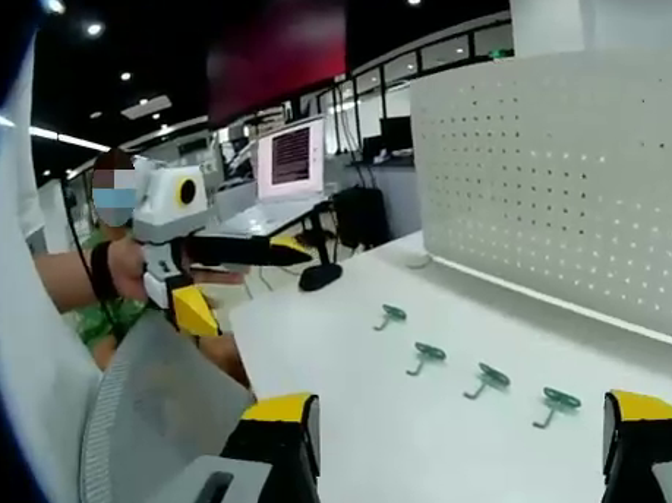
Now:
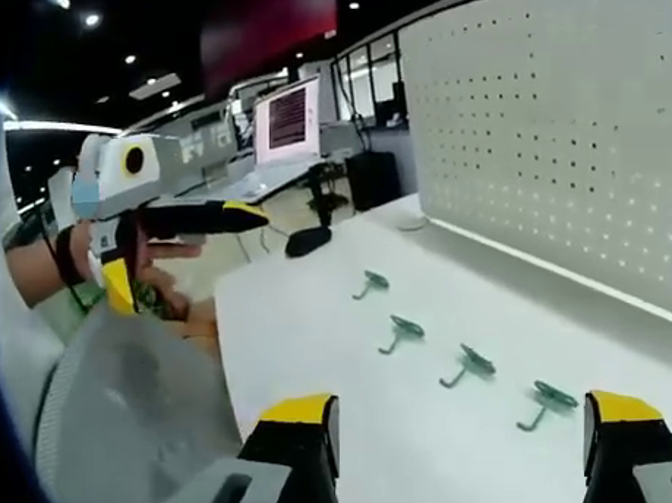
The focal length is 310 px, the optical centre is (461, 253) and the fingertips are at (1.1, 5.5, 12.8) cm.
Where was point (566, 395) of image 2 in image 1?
[571, 396]
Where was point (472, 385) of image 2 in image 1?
[491, 396]
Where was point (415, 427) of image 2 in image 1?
[447, 433]
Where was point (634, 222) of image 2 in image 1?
[617, 257]
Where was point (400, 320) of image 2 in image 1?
[423, 347]
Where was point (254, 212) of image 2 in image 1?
[299, 250]
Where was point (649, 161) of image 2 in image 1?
[628, 206]
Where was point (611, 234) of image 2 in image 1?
[597, 268]
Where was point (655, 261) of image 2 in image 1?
[635, 288]
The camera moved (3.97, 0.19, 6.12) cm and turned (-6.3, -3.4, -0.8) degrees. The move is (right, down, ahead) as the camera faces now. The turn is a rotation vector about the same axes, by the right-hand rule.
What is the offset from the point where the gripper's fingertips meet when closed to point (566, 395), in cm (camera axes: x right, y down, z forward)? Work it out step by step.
In image 1: (571, 396)
Lens distortion: too large to triangulate
Estimated depth ~ 22.6 cm
Right of the camera ~ 8.7 cm
Down from the camera ~ 11.7 cm
Offset = (right, down, depth) - fingertips = (8.7, 11.7, 22.6) - (1.1, 5.5, 12.8) = (7.6, 6.2, 9.8) cm
Between the fingers? no
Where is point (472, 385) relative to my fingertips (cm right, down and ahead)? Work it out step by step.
In image 1: (491, 396)
Lens distortion: too large to triangulate
Estimated depth ~ 26.5 cm
Right of the camera ~ 1.0 cm
Down from the camera ~ 12.0 cm
Offset = (right, down, depth) - fingertips = (1.0, 12.0, 26.5) - (1.1, 5.5, 12.8) = (-0.1, 6.5, 13.7) cm
Between the fingers? no
